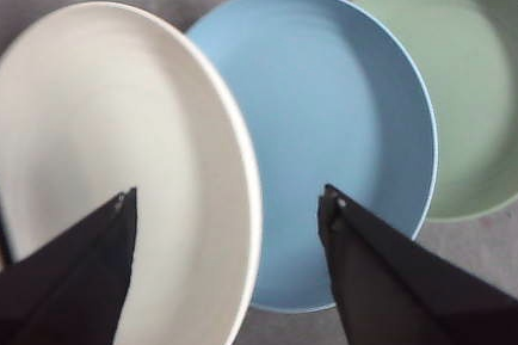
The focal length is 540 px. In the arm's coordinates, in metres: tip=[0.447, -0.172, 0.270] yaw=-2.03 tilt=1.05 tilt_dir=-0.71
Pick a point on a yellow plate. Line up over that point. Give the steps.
Yellow plate: at (103, 131)
Where the gripper would land: below the image
Gap right in the image: about -0.014 m
Gap up in the image: about 0.103 m
Image right, in the arm's axes = (cos(yaw), sin(yaw)) = (cos(-2.03), sin(-2.03)) = (-0.443, -0.896)
Image up, in the arm's axes = (-sin(yaw), cos(yaw)) = (0.896, -0.443)
Move = gap right * image right + gap up * image up = -0.014 * (-0.443, -0.896) + 0.103 * (0.896, -0.443) = (0.098, -0.033) m
Target = tip + move = (0.447, -0.172) + (0.098, -0.033) = (0.545, -0.205) m
Length of the move = sqrt(0.098^2 + (-0.033)^2) = 0.103 m
Lined up already (within 0.02 m)? 0.103 >= 0.02, so no
